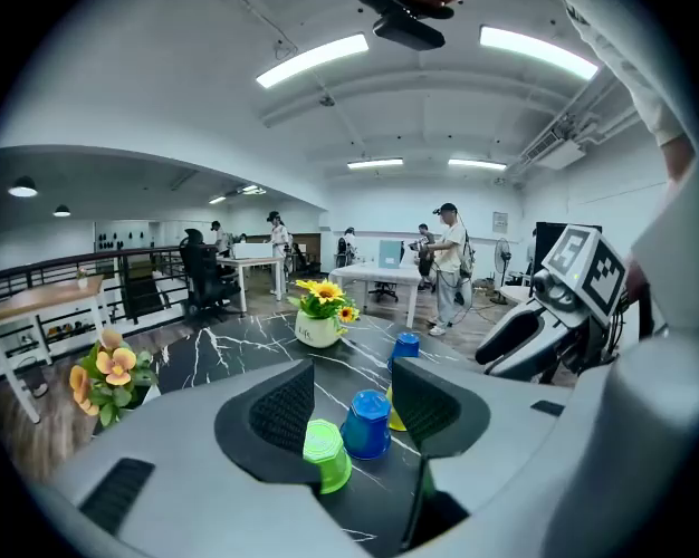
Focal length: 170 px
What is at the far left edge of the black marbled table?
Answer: It is a plant with orange flowers and green leaves.
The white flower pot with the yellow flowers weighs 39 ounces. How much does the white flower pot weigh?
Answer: 39 ounces
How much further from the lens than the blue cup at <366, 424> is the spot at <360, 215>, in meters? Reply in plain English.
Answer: by 4.9 meters
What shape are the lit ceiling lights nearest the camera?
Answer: Long rectangles
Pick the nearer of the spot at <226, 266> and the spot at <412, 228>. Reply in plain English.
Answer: It's the spot at <226, 266>.
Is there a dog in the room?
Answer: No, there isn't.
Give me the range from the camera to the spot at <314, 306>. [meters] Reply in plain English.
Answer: Maybe 0.4 meters.
